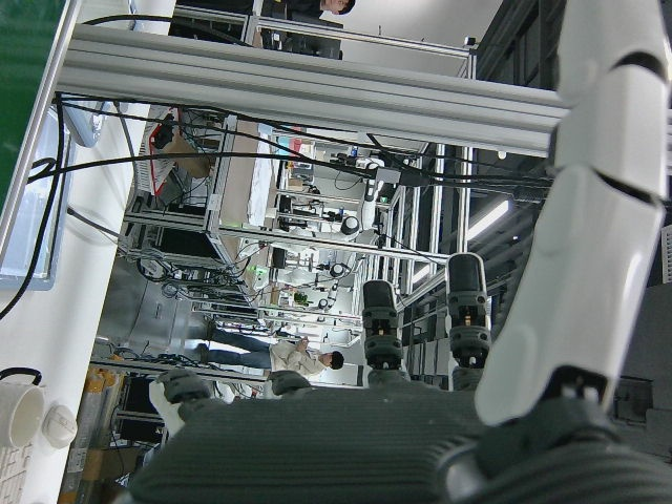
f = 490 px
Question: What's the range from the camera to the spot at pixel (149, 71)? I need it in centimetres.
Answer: 48.0 centimetres

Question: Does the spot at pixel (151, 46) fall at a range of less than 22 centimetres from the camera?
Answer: no

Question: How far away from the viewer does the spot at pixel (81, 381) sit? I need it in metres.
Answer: 1.074 metres

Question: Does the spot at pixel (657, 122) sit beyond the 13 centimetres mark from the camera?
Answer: no

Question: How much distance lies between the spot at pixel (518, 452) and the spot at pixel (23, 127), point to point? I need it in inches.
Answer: 13.0 inches

